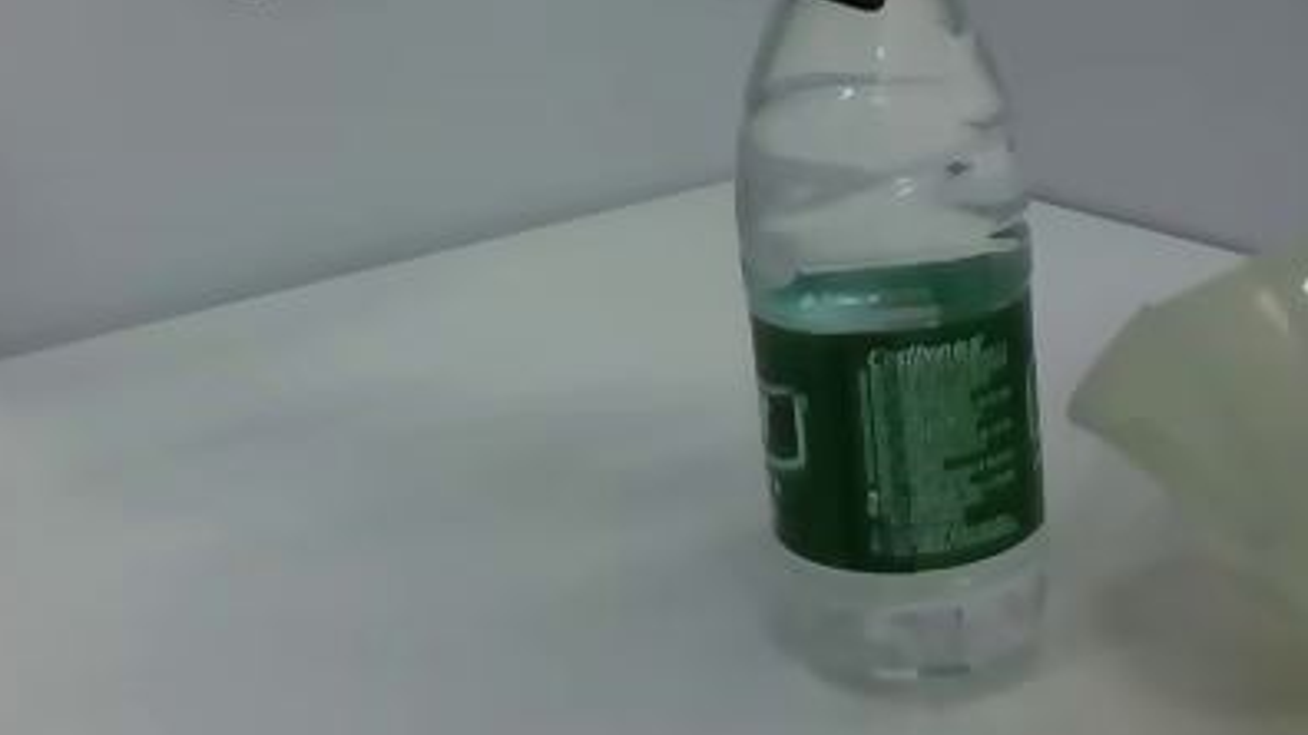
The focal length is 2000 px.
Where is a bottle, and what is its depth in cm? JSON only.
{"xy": [882, 193], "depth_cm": 39.4}
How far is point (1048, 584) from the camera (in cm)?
47.3
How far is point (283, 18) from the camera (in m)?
0.814
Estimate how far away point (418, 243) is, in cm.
85.6
